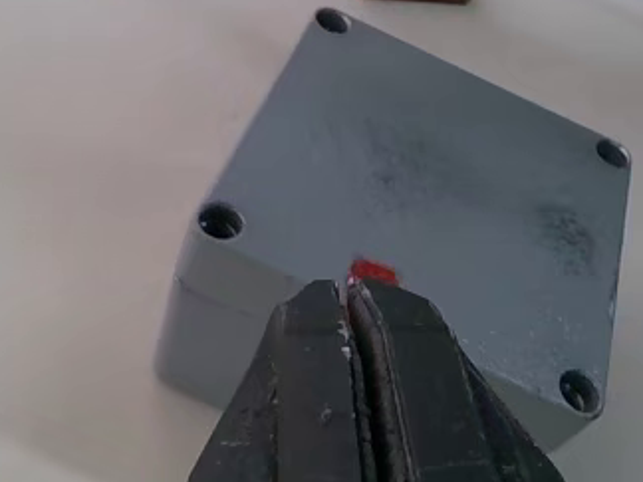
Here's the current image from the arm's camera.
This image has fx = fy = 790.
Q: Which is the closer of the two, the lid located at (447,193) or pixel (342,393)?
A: pixel (342,393)
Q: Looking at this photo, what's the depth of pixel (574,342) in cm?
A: 13.0
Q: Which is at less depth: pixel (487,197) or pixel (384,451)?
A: pixel (384,451)
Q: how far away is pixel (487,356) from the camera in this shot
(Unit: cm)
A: 12.4
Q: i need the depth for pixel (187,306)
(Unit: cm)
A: 13.2
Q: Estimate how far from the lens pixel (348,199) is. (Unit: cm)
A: 13.2
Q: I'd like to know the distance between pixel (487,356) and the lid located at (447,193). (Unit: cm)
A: 3.1
